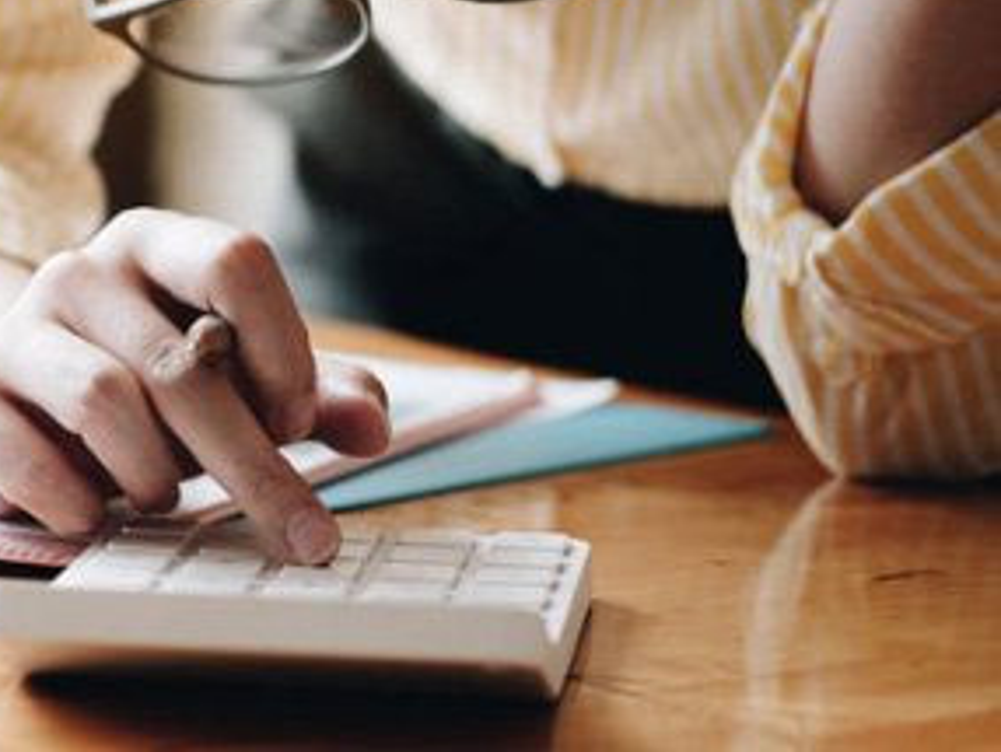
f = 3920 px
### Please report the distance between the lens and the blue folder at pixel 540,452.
91.3 cm

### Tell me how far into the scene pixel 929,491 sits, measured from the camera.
90.0 cm

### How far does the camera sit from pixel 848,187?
89.1 cm

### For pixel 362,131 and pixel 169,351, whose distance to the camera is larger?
Pixel 362,131

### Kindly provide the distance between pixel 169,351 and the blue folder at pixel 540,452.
15.0 cm

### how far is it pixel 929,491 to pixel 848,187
7.3 cm

